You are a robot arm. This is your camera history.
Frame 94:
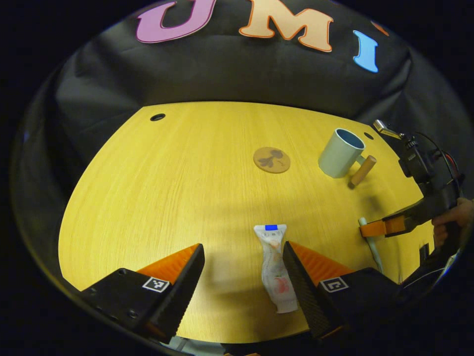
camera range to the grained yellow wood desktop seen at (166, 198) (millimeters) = 252
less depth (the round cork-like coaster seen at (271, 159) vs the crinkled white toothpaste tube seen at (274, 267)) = crinkled white toothpaste tube
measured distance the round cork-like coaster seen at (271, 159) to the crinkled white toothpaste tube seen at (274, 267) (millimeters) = 238
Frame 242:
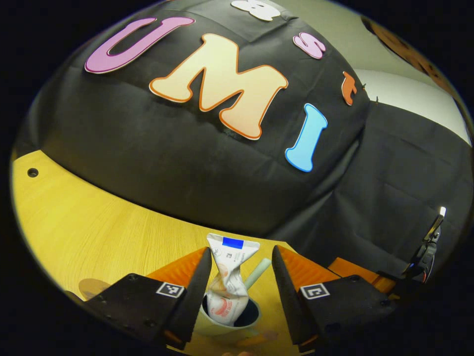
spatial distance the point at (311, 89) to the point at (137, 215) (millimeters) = 751
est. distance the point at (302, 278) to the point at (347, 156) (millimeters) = 803
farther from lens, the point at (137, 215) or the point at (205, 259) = point at (137, 215)
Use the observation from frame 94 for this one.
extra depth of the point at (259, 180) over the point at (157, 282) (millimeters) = 229
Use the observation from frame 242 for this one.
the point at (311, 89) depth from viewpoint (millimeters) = 483
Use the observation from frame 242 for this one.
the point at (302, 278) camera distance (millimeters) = 76
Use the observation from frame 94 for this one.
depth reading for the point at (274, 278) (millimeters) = 154
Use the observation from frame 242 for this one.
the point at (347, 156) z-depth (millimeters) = 659
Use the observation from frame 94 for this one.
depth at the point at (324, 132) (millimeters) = 450
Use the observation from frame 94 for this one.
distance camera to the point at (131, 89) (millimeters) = 400
